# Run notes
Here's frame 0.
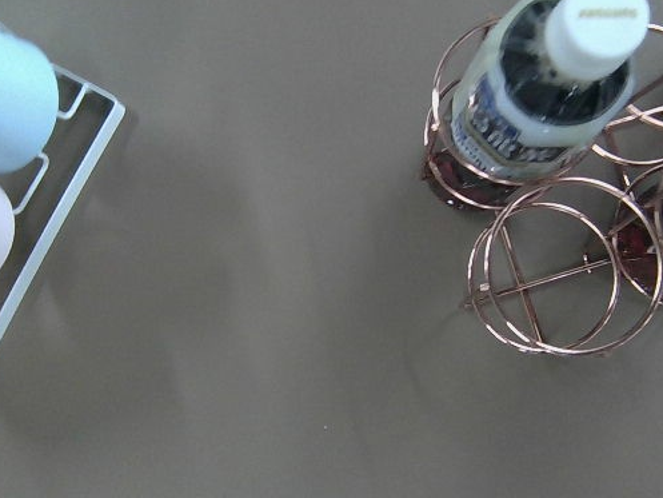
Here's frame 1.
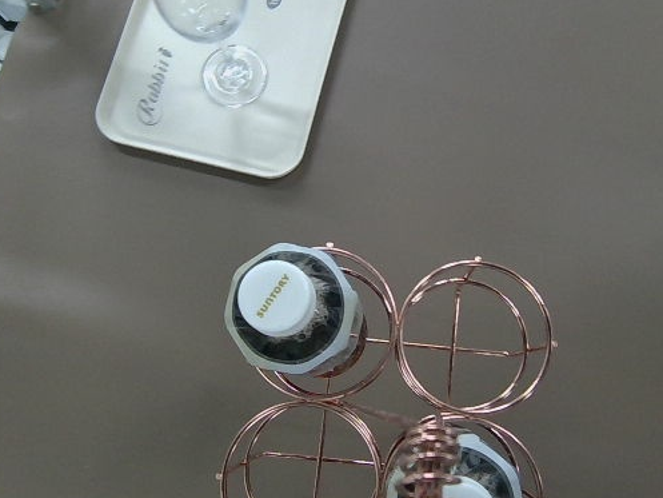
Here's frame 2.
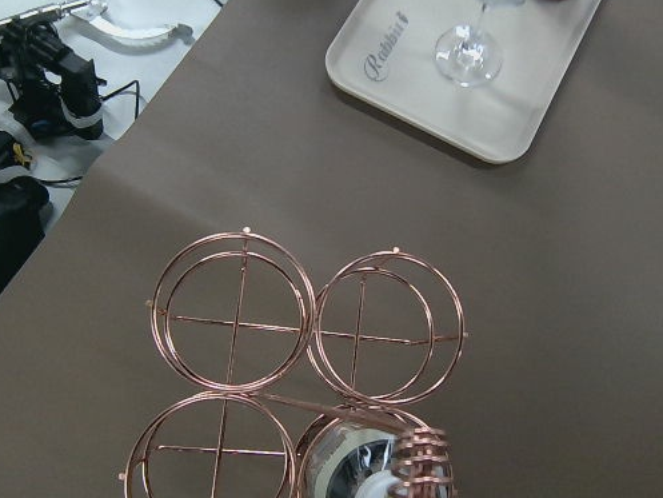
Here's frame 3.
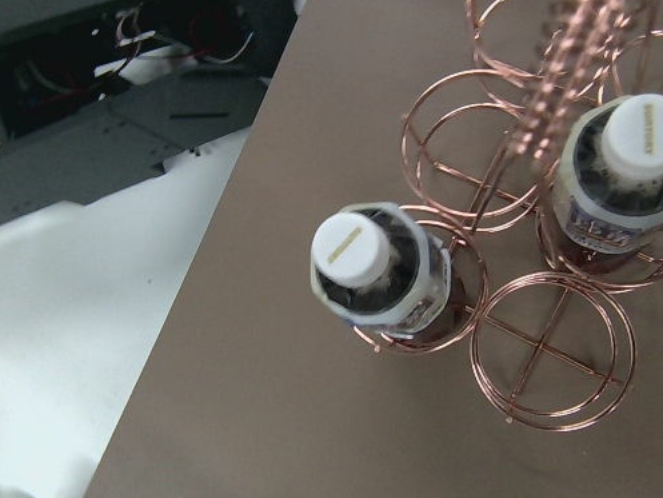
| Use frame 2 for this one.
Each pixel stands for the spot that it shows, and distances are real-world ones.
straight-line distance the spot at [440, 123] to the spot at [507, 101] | 3 in |
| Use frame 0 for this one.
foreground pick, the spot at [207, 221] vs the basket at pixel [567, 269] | the basket at pixel [567, 269] |
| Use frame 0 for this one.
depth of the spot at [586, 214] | 18 in |
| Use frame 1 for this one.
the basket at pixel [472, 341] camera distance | 22 in |
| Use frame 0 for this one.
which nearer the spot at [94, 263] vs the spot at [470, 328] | the spot at [470, 328] |
